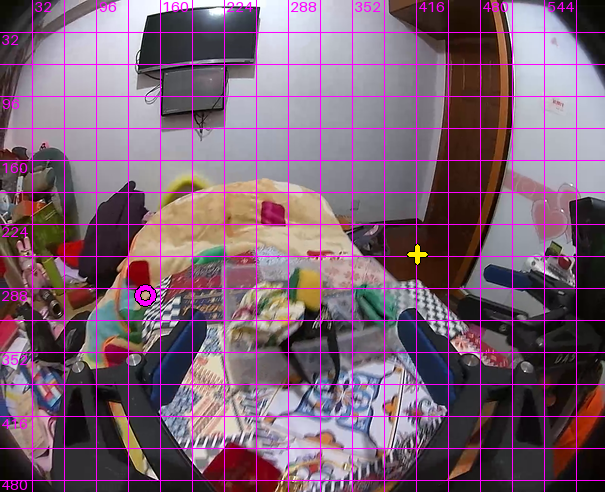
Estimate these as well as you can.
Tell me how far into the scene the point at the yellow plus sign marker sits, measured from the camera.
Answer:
~1.776 m
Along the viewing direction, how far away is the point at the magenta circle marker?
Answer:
~0.492 m
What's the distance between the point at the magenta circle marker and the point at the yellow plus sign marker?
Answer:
~1.872 m
